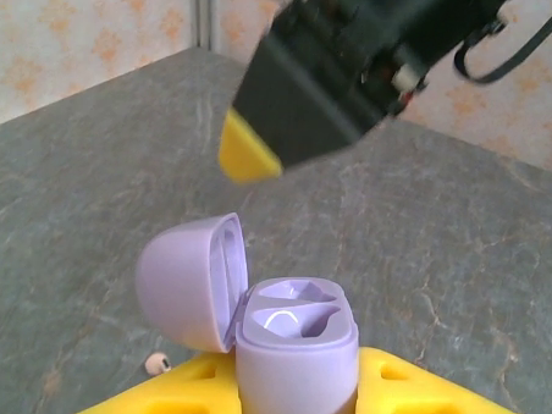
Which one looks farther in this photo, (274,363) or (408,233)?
(408,233)

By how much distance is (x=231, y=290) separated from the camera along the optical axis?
0.278 ft

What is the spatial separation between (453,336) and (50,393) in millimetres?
316

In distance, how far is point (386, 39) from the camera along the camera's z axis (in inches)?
7.39

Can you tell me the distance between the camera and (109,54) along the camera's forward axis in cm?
74.2

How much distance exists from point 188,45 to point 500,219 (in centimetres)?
62.7

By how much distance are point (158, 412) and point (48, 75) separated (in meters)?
0.700

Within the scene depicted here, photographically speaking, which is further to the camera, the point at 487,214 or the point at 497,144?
the point at 497,144

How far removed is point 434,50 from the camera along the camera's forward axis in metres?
0.211

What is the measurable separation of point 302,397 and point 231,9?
0.860 m

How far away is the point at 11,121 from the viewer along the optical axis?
61.3 centimetres

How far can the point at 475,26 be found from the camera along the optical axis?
0.211 metres

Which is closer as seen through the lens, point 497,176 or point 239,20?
point 497,176

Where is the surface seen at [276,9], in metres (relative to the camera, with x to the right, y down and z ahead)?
(0.001, -0.329, 0.792)

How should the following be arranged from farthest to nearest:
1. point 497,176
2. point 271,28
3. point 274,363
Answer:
1. point 497,176
2. point 271,28
3. point 274,363

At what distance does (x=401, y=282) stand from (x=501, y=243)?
0.137 metres

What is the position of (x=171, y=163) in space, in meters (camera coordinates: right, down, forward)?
(-0.123, -0.052, 0.570)

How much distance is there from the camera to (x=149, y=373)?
356 mm

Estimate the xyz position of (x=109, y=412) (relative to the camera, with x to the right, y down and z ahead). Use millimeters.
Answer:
(-23, 28, 67)

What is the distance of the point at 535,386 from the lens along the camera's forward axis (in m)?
0.371

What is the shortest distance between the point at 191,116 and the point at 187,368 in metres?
0.605

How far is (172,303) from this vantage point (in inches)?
2.93

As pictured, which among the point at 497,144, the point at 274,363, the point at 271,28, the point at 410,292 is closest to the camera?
the point at 274,363
